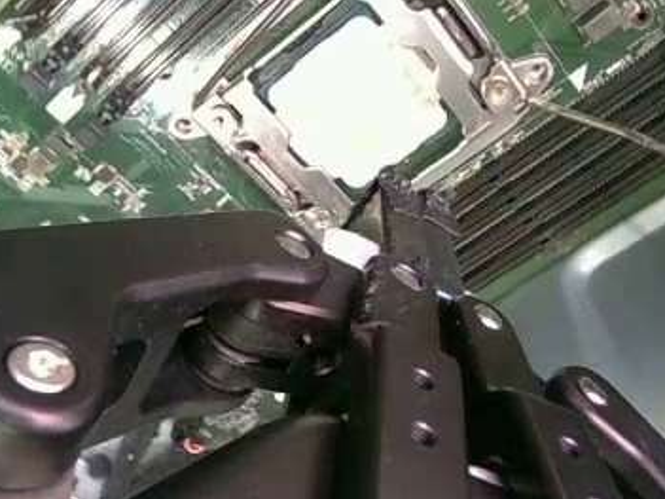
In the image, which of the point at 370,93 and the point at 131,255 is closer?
the point at 131,255

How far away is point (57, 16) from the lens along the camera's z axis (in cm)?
21.5

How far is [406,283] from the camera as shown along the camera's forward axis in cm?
12.1

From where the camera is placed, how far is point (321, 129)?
228 mm

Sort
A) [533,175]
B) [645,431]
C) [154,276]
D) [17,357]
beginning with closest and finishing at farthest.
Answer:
[17,357] → [154,276] → [645,431] → [533,175]

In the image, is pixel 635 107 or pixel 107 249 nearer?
pixel 107 249

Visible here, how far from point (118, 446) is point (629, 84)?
0.25m

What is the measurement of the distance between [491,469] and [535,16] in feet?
0.52

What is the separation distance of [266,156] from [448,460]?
16.7cm

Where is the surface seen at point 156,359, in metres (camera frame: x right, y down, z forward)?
(-0.023, 0.014, 0.098)

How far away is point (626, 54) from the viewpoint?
22.2 cm

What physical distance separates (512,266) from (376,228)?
12.5 cm

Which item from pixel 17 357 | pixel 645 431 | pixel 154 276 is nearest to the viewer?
pixel 17 357

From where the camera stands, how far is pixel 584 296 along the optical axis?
0.25 metres

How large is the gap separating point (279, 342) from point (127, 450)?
243 millimetres

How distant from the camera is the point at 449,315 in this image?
0.13 meters

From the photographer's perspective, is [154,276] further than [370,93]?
No

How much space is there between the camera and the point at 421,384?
0.306 ft

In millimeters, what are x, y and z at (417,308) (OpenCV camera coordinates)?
(13, 9, 115)

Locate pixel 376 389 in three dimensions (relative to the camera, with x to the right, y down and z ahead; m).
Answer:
(0.005, 0.016, 0.086)

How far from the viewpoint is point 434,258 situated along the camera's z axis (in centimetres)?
13.9

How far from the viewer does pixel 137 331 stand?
0.292 ft

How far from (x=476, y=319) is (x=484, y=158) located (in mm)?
126
